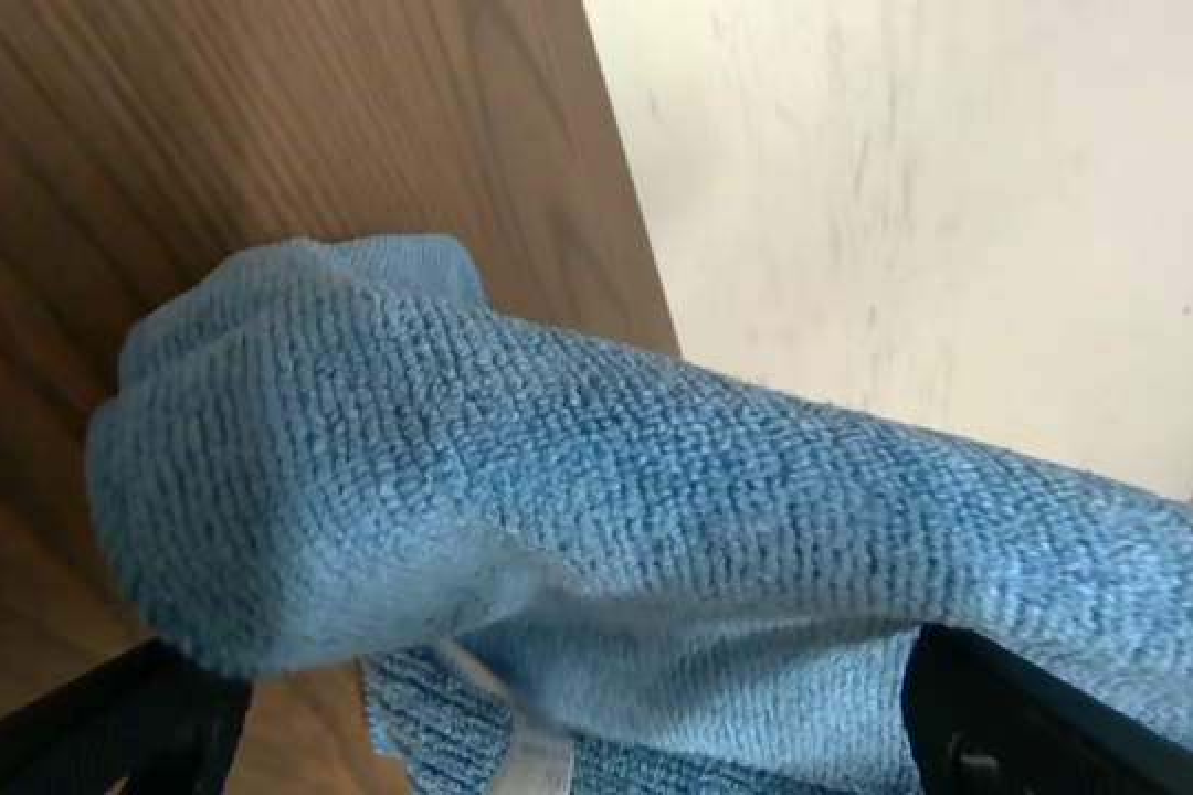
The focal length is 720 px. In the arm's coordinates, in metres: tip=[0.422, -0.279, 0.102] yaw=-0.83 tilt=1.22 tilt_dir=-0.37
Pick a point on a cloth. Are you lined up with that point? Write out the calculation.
Cloth: at (586, 486)
Going straight down, the gripper lands at: (29, 561)
Offset right in the picture ≈ -0.010 m (measured in the arm's xy plane; from this camera angle, the point appears right of the landing spot)
Offset up in the picture ≈ 0.024 m
Picture right, in the arm's axes = (cos(yaw), sin(yaw)) = (cos(-0.83), sin(-0.83)) = (0.675, -0.738)
Picture up, in the arm's axes = (-sin(yaw), cos(yaw)) = (0.738, 0.675)
Move = offset right · picture right + offset up · picture up = -0.010 · (0.675, -0.738) + 0.024 · (0.738, 0.675) = (0.011, 0.024) m
Target = tip + move = (0.422, -0.279) + (0.011, 0.024) = (0.433, -0.255) m
Length of the move = √(0.011² + 0.024²) = 0.026 m
Lined up (within 0.02 m)? 0.026 ≥ 0.02, so no
